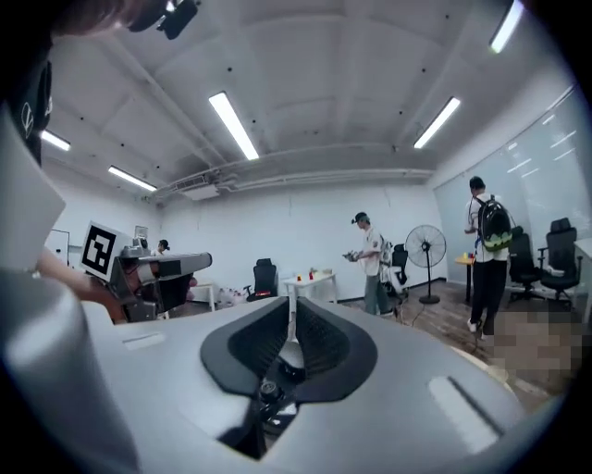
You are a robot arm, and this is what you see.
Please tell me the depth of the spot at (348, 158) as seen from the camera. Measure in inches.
135.5 in or so.
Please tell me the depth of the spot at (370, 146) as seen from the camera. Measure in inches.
122.4 in or so.
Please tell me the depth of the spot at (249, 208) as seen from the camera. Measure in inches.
138.9 in or so.
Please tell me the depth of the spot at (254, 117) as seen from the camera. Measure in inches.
89.0 in or so.
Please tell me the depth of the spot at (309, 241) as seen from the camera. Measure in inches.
127.8 in or so.
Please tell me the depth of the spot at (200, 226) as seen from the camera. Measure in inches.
141.8 in or so.
